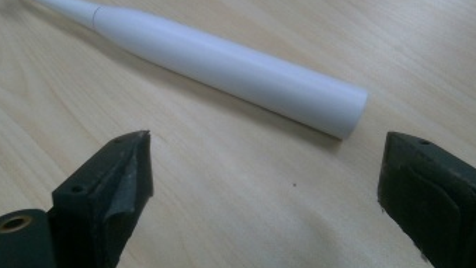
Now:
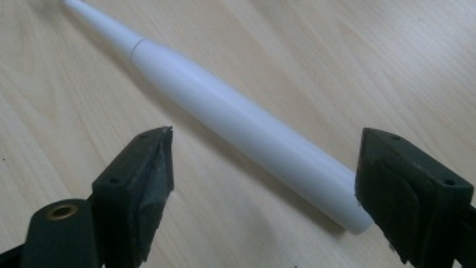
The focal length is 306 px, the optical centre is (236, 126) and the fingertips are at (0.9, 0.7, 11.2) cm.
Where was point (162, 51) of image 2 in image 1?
[120, 11]
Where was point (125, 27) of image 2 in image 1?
[82, 1]
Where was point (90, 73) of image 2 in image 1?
[57, 52]
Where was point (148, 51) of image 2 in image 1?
[106, 15]
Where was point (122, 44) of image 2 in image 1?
[81, 16]
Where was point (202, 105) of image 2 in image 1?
[168, 49]
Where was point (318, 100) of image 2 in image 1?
[289, 36]
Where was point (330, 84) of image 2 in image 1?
[298, 21]
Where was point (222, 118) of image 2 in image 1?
[190, 56]
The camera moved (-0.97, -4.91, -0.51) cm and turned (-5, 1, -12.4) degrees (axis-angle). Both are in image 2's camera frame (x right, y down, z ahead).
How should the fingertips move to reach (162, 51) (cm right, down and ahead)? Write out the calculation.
Match in image 1: (120, 11)
Lens distortion: small
Without the rotation = (120, 11) rotated by (5, -1, 12.4) degrees = (141, -46)
Parallax in y = -46 − 51 = -97 px
Pixels from centre = -46 − 126 = -172 px
Depth = (focal length × move down − pixels from centre × move ahead) ÷ parallax = (306 × (-4.91) − (-172) × (-0.51)) ÷ (-97) = (-1502.46 − 87.72) ÷ (-97) = -1590.18 ÷ (-97) = 16.4 cm
Right of the camera = (x − centre x) × depth ÷ focal length = (162 − 236) × 16.4 ÷ 306 = -4.0 cm
Down from the camera = (y − centre y) × depth ÷ focal length = (51 − 126) × 16.4 ÷ 306 = -4.0 cm
Offset = (right, down, depth) − fingertips = (-4.0, -4.0, 16.4) − (0.9, 0.7, 11.2) = (-4.9, -4.7, 5.2) cm
Is that point where the fingertips would close? no
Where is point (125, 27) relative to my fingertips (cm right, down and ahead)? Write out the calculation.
Match in image 1: (82, 1)
Lens distortion: small
Without the rotation = (82, 1) rotated by (5, -1, 12.4) degrees = (103, -66)
Parallax in y = -66 − 27 = -93 px
Pixels from centre = -66 − 126 = -192 px
Depth = (focal length × move down − pixels from centre × move ahead) ÷ parallax = (306 × (-4.91) − (-192) × (-0.51)) ÷ (-93) = (-1502.46 − 97.92) ÷ (-93) = -1600.38 ÷ (-93) = 17.2 cm
Right of the camera = (x − centre x) × depth ÷ focal length = (125 − 236) × 17.2 ÷ 306 = -6.2 cm
Down from the camera = (y − centre y) × depth ÷ focal length = (27 − 126) × 17.2 ÷ 306 = -5.6 cm
Offset = (right, down, depth) − fingertips = (-6.2, -5.6, 17.2) − (0.9, 0.7, 11.2) = (-7.1, -6.3, 6.0) cm
Is that point where the fingertips would close? no
